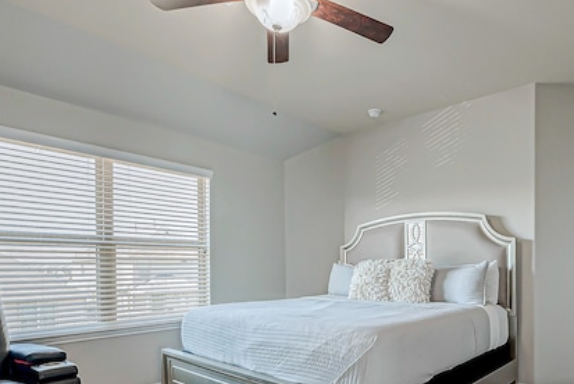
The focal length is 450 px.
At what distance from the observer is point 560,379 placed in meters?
3.71

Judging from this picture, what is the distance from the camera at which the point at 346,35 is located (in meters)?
3.08

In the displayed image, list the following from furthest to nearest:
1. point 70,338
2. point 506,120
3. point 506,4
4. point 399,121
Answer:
point 399,121 > point 506,120 > point 70,338 > point 506,4

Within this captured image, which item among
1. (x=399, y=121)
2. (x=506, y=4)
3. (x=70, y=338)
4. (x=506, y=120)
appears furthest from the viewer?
(x=399, y=121)

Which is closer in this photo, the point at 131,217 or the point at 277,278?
the point at 131,217

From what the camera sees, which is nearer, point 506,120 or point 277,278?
point 506,120

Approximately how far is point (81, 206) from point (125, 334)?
114cm

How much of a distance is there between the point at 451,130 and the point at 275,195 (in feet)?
6.95

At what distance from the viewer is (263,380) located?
263 centimetres

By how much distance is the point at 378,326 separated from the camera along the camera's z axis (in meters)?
2.36

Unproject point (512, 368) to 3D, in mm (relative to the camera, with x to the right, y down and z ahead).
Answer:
(1900, 1483, 3667)

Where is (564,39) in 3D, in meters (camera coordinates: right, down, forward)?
(1.91, -1.04, 3.07)

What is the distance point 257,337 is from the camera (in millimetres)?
2756

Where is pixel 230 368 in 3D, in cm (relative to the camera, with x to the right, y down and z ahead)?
(-37, 116, 290)

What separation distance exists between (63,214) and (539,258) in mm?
3979

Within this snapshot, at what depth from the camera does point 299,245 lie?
548 cm

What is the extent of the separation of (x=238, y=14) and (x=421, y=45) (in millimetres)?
1318

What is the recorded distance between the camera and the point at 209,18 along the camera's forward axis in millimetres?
2863

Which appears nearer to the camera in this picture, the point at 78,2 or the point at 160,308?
the point at 78,2

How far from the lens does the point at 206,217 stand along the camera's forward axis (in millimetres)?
4593

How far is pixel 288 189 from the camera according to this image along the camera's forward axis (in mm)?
5529

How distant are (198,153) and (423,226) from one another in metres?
2.40

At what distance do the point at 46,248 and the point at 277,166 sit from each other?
2.77 meters
